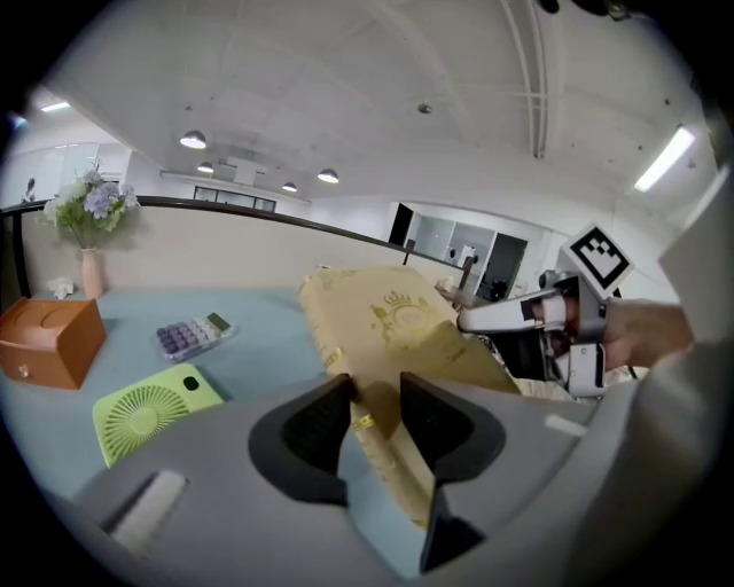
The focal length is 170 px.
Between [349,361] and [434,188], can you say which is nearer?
[349,361]

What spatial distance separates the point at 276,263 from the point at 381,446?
0.626m

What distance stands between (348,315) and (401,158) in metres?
4.507

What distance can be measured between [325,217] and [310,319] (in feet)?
21.000

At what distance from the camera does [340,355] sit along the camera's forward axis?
112mm

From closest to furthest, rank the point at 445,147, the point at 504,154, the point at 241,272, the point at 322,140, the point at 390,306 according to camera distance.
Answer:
the point at 390,306, the point at 241,272, the point at 504,154, the point at 445,147, the point at 322,140

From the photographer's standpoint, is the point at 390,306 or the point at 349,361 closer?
the point at 349,361

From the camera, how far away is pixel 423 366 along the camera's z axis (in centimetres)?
12.2

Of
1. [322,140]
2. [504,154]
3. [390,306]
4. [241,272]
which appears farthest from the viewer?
[322,140]

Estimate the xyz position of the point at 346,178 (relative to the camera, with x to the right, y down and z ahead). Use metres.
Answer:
(-0.661, -3.335, 4.580)

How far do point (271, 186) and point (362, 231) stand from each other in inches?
148.32

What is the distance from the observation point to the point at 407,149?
10.585 ft

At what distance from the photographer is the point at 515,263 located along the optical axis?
11.411ft

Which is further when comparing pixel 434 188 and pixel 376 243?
pixel 434 188

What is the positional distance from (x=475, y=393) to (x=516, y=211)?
3418 millimetres

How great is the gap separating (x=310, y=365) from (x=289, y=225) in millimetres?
479

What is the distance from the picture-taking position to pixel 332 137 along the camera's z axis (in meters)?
3.301

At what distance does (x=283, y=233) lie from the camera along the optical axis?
550 mm

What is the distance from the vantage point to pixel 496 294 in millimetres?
3873

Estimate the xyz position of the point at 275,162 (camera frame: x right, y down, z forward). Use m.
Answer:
(-3.100, -4.260, 4.532)

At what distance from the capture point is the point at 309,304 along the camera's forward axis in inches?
5.25

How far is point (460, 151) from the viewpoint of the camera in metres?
2.561

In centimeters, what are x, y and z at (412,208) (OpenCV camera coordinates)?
(124.7, -238.1, 463.6)
